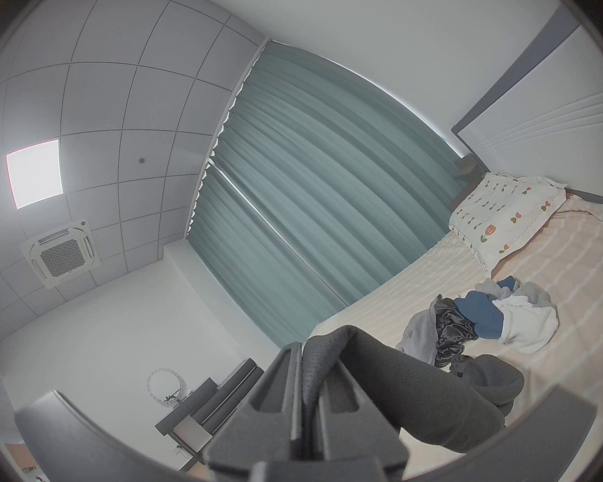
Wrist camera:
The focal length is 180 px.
Prompt: What depth does the camera see pixel [361, 209] at? [m]
Response: 1.55

Prompt: What depth does the camera see pixel [181, 154] at? [m]
Response: 1.86

Prompt: What depth does the camera see pixel [365, 263] at? [m]
Response: 1.66

Prompt: What depth does the camera see pixel [452, 150] at? [m]
Response: 1.07

Prompt: What depth does the camera see pixel [151, 211] at? [m]
Response: 2.05

Prompt: What depth does the camera see pixel [210, 238] at? [m]
Response: 2.70

Prompt: Pixel [181, 154] to pixel [258, 231], how far? [m]
Response: 1.38

Prompt: Can you tell how far pixel [258, 231] is from the camera? [m]
Response: 2.17

